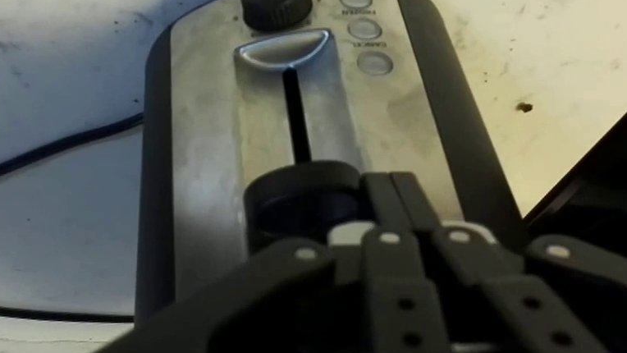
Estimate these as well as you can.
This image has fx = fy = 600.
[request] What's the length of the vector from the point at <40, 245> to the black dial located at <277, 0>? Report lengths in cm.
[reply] My estimate is 27.0cm.
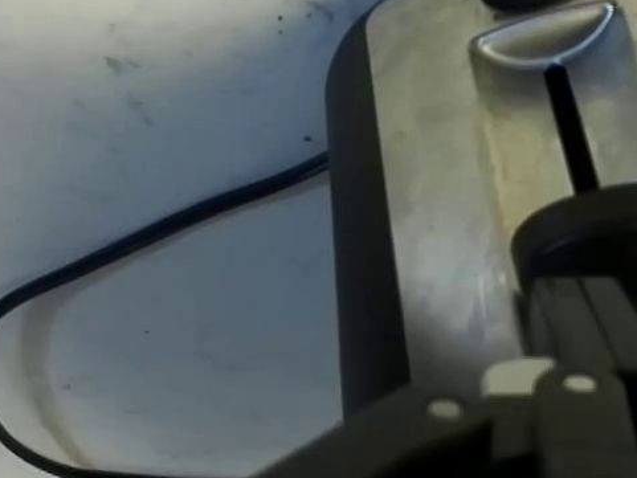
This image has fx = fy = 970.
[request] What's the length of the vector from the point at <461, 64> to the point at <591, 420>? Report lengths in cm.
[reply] My estimate is 15.4cm.
